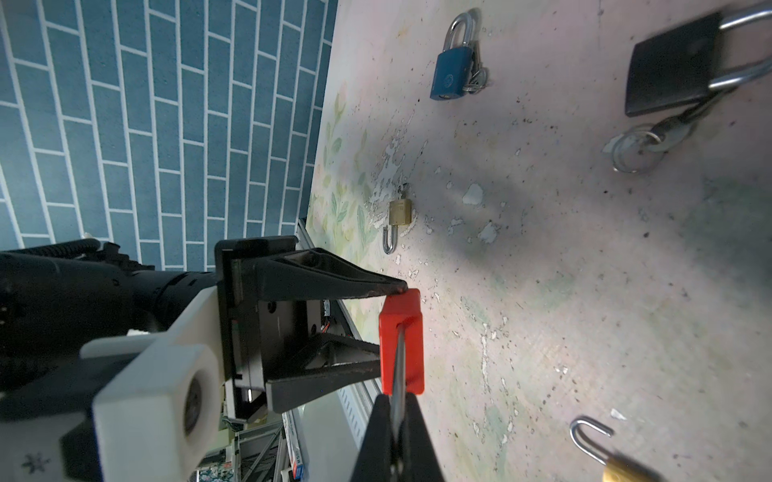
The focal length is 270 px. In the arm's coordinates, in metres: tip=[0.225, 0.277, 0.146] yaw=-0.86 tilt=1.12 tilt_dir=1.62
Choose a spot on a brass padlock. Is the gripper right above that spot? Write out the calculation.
Brass padlock: at (615, 466)
Going straight down, the gripper lands at: (576, 356)
Offset right in the picture ≈ 0.017 m
Offset up in the picture ≈ -0.049 m
Picture right, in the arm's axes = (cos(yaw), sin(yaw)) = (cos(-0.86), sin(-0.86)) = (0.652, -0.758)
Picture up, in the arm's axes = (-sin(yaw), cos(yaw)) = (0.758, 0.652)
Move = offset right × picture right + offset up × picture up = 0.017 × (0.652, -0.758) + (-0.049) × (0.758, 0.652) = (-0.026, -0.045) m
Target = tip + move = (0.225, 0.277) + (-0.026, -0.045) = (0.199, 0.232) m
Length of the move = √((-0.026)² + (-0.045)²) = 0.052 m
Lined up (within 0.02 m)? 0.052 ≥ 0.02, so no
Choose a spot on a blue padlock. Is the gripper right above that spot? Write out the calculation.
Blue padlock: at (454, 61)
Going straight down, the gripper lands at: (576, 356)
Offset right in the picture ≈ -0.067 m
Offset up in the picture ≈ 0.221 m
Picture right, in the arm's axes = (cos(yaw), sin(yaw)) = (cos(-0.86), sin(-0.86)) = (0.652, -0.758)
Picture up, in the arm's axes = (-sin(yaw), cos(yaw)) = (0.758, 0.652)
Move = offset right × picture right + offset up × picture up = -0.067 × (0.652, -0.758) + 0.221 × (0.758, 0.652) = (0.124, 0.195) m
Target = tip + move = (0.225, 0.277) + (0.124, 0.195) = (0.349, 0.472) m
Length of the move = √(0.124² + 0.195²) = 0.231 m
Lined up (within 0.02 m)? 0.231 ≥ 0.02, so no
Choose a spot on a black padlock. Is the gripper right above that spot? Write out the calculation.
Black padlock: at (671, 76)
Going straight down, the gripper lands at: (576, 356)
Offset right in the picture ≈ 0.057 m
Offset up in the picture ≈ 0.128 m
Picture right, in the arm's axes = (cos(yaw), sin(yaw)) = (cos(-0.86), sin(-0.86)) = (0.652, -0.758)
Picture up, in the arm's axes = (-sin(yaw), cos(yaw)) = (0.758, 0.652)
Move = offset right × picture right + offset up × picture up = 0.057 × (0.652, -0.758) + 0.128 × (0.758, 0.652) = (0.134, 0.040) m
Target = tip + move = (0.225, 0.277) + (0.134, 0.040) = (0.359, 0.317) m
Length of the move = √(0.134² + 0.040²) = 0.140 m
Lined up (within 0.02 m)? 0.140 ≥ 0.02, so no
